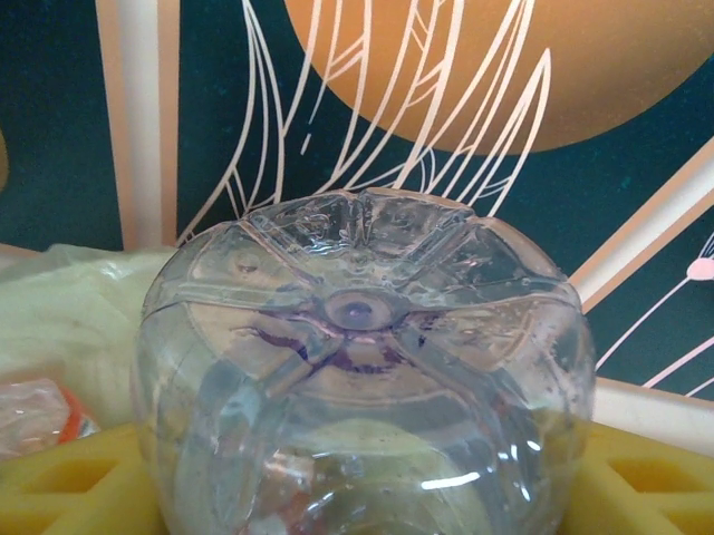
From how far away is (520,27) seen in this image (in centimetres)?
22.2

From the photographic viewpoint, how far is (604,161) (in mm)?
275

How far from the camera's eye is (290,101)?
10.11 inches

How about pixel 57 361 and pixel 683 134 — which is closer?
pixel 57 361

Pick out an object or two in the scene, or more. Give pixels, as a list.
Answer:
- clear plastic bottle (357,323)

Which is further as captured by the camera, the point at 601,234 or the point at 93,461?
the point at 601,234

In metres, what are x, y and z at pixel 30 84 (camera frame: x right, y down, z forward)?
(-0.190, -0.109, 0.256)

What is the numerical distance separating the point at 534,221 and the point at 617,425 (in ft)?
1.212

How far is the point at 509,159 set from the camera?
278 millimetres

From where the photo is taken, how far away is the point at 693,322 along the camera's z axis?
39.0cm

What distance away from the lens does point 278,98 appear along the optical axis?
25.6cm

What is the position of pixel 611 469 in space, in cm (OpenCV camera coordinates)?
(3.9, 3.0, 6.7)

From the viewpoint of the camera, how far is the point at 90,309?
0.167 metres

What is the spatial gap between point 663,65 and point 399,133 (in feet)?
0.469

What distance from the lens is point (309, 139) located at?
27.5 cm

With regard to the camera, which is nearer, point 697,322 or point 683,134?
point 683,134

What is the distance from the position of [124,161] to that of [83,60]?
66 millimetres

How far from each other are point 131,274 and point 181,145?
0.144 meters
